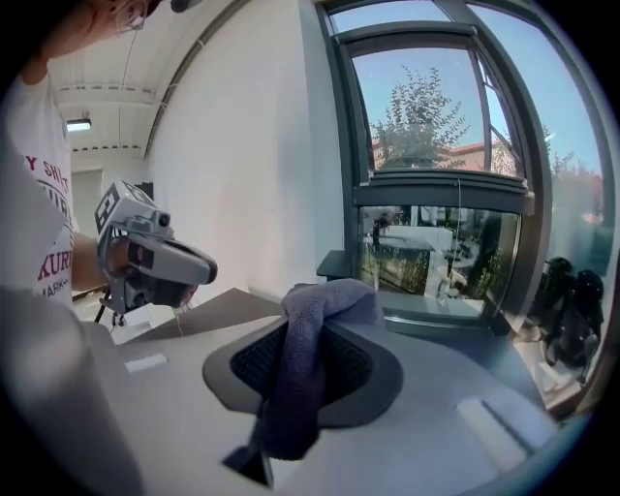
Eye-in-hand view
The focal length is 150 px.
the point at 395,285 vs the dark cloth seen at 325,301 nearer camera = The dark cloth seen at 325,301.
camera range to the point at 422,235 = 0.66 m.
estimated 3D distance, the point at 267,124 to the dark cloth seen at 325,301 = 0.46 m.
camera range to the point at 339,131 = 0.44 m.
